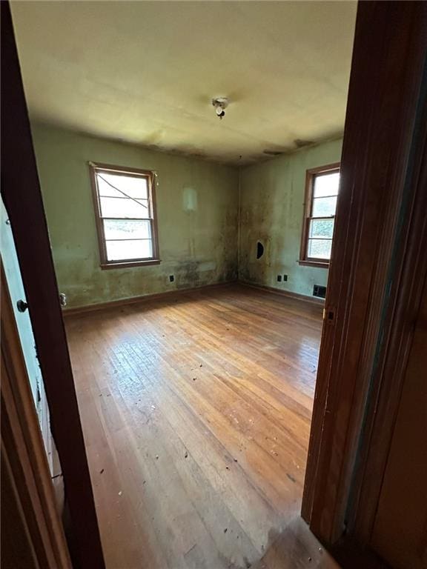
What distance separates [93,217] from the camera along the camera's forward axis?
11.8 feet

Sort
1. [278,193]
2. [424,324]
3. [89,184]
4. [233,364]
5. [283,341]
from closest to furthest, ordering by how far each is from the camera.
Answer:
[424,324]
[233,364]
[283,341]
[89,184]
[278,193]

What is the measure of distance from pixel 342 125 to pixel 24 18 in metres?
3.25

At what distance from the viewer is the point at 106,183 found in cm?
367

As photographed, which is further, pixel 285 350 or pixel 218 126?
pixel 218 126

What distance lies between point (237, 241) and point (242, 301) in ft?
5.61

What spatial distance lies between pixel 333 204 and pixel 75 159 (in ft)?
12.6

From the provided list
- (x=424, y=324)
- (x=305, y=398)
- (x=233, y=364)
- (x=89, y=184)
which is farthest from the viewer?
(x=89, y=184)

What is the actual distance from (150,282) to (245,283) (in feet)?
6.94

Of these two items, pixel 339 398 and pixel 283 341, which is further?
pixel 283 341

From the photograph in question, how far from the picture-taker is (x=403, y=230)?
70 centimetres

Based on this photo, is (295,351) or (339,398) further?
(295,351)

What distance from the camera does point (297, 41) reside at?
65.8 inches

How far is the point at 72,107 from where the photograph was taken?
254 centimetres

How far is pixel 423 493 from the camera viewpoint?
2.54 feet

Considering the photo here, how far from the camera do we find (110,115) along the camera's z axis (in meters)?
2.71

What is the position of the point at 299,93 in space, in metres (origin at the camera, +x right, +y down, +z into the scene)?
(0.82, -1.82, 2.30)

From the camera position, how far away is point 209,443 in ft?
4.73

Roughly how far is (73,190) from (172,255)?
5.93ft

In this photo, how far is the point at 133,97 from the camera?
7.67 feet

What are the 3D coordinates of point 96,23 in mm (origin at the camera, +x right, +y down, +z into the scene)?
(-732, -1629, 1506)

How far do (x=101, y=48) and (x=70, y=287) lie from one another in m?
2.87

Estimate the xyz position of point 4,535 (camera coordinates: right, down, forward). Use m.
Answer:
(-0.36, 0.43, 0.41)
